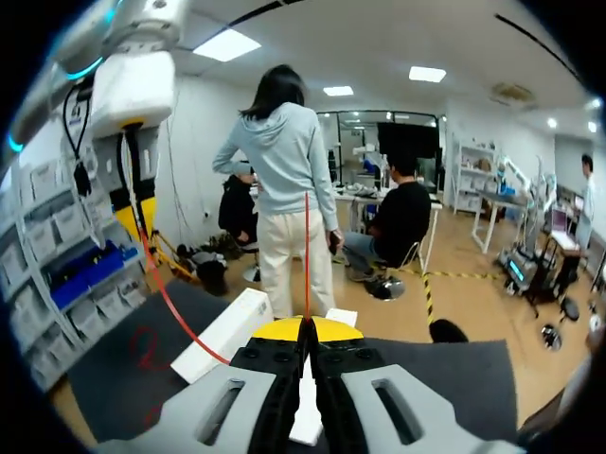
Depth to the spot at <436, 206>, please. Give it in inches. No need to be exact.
About 57 inches.
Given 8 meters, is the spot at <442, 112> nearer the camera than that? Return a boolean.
true
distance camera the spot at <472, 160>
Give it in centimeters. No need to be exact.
294 centimeters.
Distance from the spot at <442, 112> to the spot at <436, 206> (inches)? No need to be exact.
173 inches or so.
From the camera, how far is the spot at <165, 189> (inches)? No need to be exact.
Estimated at 77 inches.
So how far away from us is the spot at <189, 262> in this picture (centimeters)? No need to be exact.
184 centimeters from the camera.
